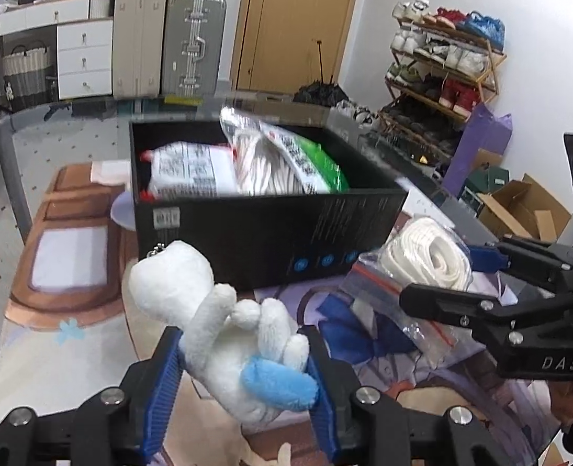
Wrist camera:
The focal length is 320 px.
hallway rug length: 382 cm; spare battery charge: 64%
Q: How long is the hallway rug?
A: 382 cm
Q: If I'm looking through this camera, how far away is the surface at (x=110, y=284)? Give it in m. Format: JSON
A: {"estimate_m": 0.183}
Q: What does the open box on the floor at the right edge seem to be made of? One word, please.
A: Cardboard
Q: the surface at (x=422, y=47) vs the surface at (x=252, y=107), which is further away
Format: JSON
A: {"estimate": "surface at (x=422, y=47)"}
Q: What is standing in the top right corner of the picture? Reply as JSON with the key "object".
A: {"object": "shoe rack"}
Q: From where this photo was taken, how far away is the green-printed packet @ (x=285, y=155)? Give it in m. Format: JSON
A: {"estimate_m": 0.234}
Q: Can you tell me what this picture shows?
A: Dark gripper fingers surround a bunched-up white fabric item with a blue patch, in front of a black bin of packets on a patterned surface, while another robotic gripper is at the right and a room with cabinets and shoes is behind.
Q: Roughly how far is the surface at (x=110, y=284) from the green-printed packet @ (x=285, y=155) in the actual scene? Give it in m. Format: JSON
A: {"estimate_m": 0.153}
